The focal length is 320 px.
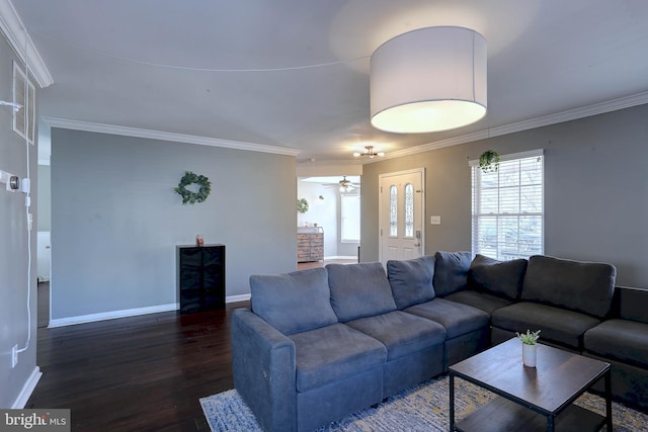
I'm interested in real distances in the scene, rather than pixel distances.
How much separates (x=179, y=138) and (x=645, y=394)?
5523mm

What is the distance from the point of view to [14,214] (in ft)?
7.08

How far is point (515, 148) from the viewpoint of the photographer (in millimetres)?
4262

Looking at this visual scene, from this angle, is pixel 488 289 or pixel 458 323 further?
pixel 488 289

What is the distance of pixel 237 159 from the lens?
518 centimetres

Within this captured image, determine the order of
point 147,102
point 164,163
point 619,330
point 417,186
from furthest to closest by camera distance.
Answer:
point 417,186 > point 164,163 > point 147,102 > point 619,330

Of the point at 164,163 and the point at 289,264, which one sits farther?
the point at 289,264

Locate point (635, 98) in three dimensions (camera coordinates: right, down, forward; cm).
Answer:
(316, -119, 321)

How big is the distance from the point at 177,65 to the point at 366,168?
15.5 ft

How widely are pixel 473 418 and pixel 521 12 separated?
241 cm

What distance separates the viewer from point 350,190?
10352 mm

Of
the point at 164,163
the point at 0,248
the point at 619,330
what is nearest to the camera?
the point at 0,248

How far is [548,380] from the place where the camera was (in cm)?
175

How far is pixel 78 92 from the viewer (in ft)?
10.2

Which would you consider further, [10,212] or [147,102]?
[147,102]

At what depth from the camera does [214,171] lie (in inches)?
196

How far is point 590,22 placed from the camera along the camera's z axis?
198 centimetres

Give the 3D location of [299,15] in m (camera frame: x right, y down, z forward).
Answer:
(-0.15, -1.19, 1.89)

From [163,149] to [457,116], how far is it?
4.05 meters

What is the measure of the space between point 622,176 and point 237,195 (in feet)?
16.1

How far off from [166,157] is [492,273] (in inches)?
180

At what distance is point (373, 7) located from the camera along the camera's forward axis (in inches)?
71.6

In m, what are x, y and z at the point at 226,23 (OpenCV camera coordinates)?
(-0.61, -1.20, 1.98)
